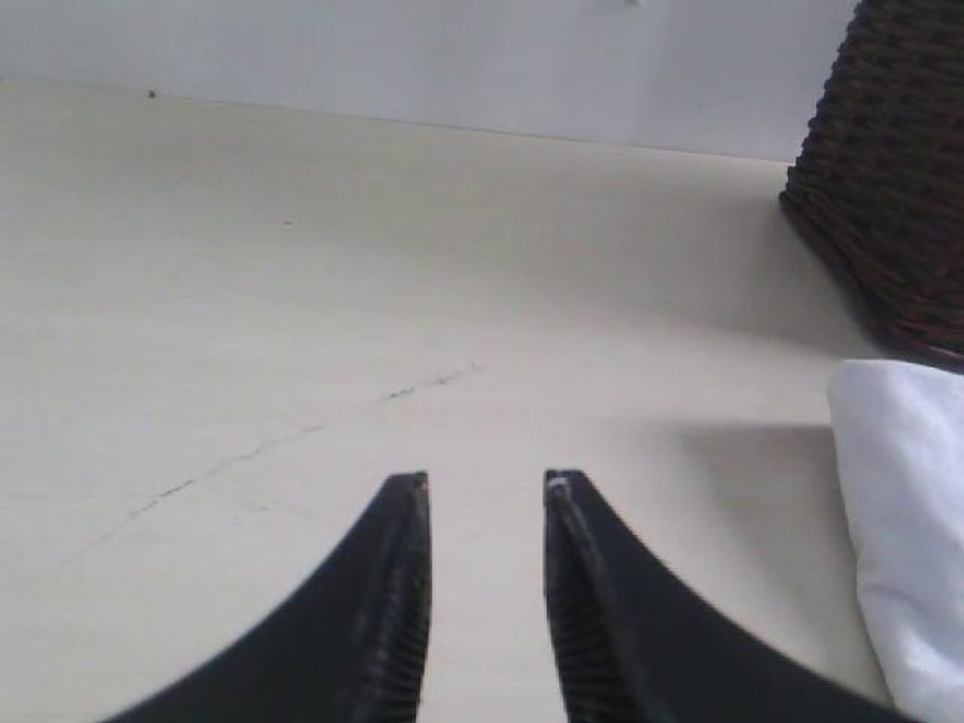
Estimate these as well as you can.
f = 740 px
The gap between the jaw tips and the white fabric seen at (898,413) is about 28 centimeters.
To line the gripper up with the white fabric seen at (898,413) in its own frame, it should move 18 centimeters to the right and 8 centimeters down.
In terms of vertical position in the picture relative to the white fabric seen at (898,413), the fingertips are further down.
